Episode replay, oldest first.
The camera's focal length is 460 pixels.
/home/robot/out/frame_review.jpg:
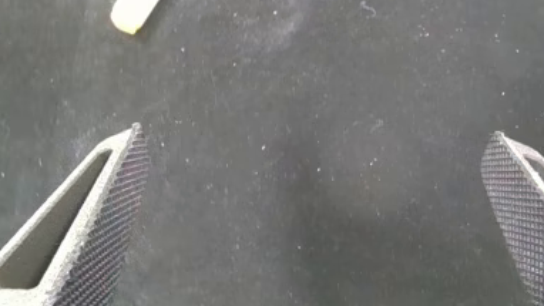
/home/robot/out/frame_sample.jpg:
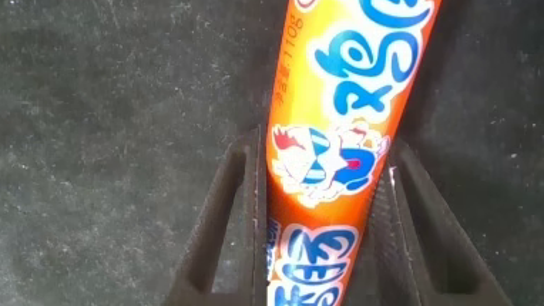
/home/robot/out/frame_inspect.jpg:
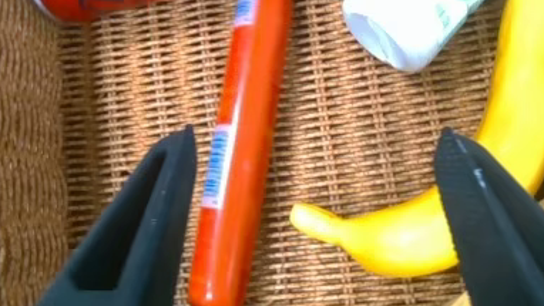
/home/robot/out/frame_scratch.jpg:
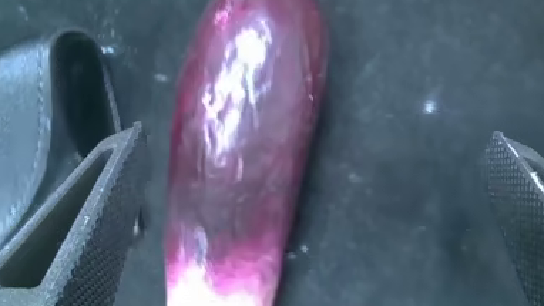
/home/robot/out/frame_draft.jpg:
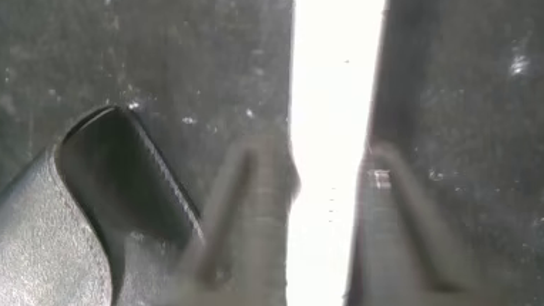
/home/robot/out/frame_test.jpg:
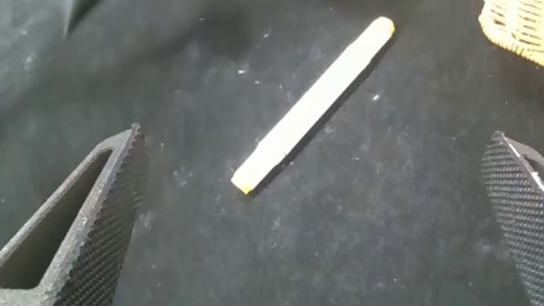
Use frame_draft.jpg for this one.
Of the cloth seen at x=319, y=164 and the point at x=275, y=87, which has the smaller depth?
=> It's the cloth seen at x=319, y=164.
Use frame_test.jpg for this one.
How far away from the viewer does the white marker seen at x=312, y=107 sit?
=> Roughly 31.1 cm.
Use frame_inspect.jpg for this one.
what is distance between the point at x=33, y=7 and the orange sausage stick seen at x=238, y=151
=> The distance is about 13.5 cm.
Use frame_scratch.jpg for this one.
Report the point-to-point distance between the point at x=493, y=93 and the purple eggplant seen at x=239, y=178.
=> roughly 10.1 cm
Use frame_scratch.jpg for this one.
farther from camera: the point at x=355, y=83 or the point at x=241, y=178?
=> The point at x=355, y=83 is further away.
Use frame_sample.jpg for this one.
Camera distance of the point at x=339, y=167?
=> Estimated at 9.9 cm.
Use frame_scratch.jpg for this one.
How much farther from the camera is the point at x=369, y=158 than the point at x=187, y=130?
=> Close to 2.9 cm.
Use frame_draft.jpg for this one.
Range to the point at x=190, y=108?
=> 15.2 cm, roughly.
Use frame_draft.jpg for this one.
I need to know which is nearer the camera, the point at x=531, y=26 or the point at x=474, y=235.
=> Pretty sure it's the point at x=531, y=26.
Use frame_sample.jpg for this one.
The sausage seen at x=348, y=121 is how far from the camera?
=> Approximately 9.3 cm.
